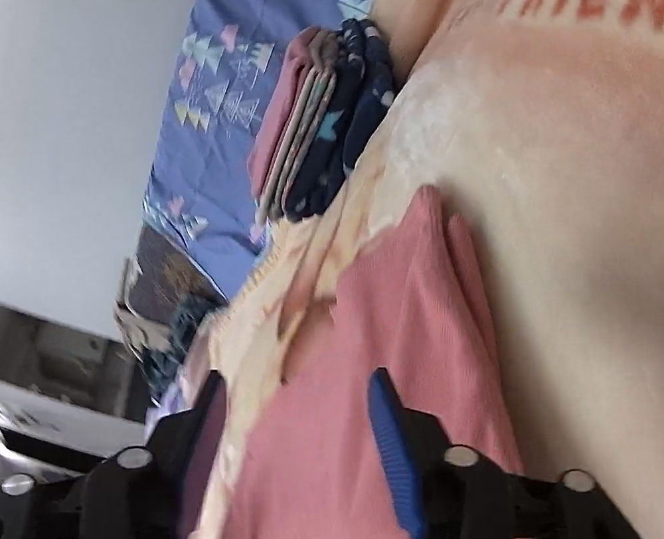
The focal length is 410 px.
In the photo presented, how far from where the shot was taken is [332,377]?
0.317 meters

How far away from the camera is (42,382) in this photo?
3165mm

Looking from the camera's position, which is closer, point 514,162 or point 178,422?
point 178,422

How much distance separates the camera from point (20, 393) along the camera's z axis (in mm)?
2411

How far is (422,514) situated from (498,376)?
0.099 meters

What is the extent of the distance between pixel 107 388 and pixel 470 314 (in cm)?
408.5

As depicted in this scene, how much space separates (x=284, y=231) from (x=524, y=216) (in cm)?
65.4

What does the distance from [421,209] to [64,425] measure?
3.607 m

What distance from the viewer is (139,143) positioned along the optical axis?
1.289 metres

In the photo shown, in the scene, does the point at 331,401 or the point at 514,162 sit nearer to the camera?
the point at 514,162

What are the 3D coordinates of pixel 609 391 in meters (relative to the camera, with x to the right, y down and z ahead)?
(0.094, 0.040, 0.109)

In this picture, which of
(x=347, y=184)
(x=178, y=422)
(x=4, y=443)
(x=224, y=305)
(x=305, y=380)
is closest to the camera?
(x=178, y=422)

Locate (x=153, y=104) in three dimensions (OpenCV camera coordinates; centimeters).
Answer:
(-58.8, -56.1, 120.2)

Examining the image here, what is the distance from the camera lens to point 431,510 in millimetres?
70

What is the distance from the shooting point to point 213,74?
3.342 ft

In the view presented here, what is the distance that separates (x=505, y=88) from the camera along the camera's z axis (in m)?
0.195

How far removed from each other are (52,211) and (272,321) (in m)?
1.453

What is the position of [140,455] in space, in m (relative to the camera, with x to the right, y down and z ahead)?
(-0.040, 0.040, 0.074)

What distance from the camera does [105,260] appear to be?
1.630 meters

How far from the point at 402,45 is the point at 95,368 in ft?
13.569

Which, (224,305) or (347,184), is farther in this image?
(224,305)

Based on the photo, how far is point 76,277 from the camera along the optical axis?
1.686 metres

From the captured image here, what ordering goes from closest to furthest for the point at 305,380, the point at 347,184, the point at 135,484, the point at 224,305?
1. the point at 135,484
2. the point at 305,380
3. the point at 347,184
4. the point at 224,305
